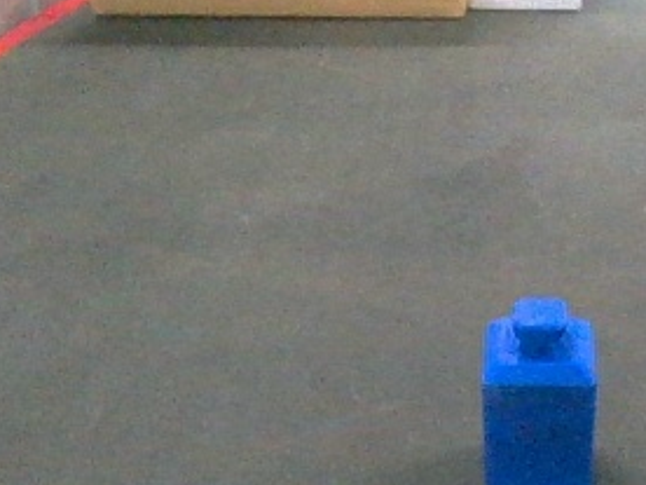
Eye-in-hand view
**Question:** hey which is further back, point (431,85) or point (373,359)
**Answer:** point (431,85)

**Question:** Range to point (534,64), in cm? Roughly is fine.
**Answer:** 97

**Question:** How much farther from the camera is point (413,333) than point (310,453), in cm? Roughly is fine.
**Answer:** 9

